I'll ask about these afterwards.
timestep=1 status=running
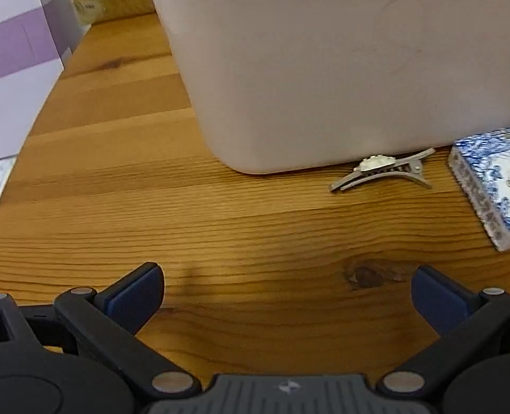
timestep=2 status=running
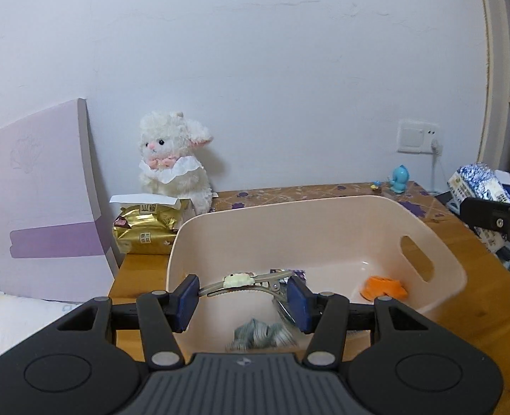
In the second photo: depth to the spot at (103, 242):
58 cm.
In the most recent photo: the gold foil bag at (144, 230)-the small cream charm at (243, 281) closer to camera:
The small cream charm.
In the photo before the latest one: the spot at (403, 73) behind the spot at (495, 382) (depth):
10 cm.
